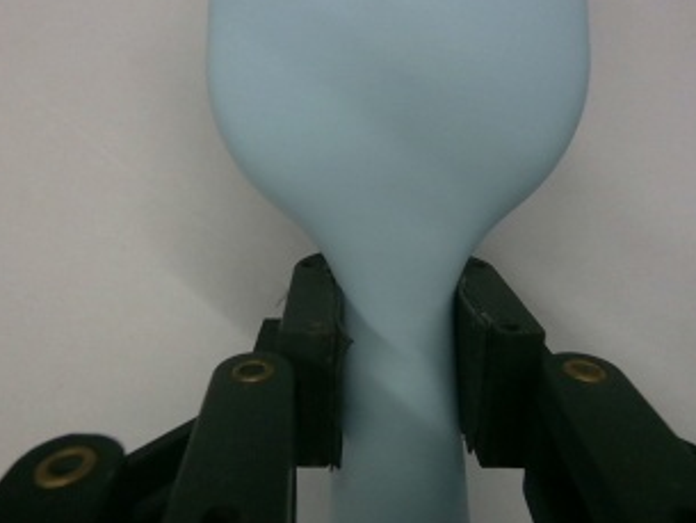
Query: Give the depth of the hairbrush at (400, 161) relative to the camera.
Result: About 7.2 centimetres.
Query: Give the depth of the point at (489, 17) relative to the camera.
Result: About 6.9 centimetres.
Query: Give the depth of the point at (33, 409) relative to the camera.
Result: About 12.8 centimetres.
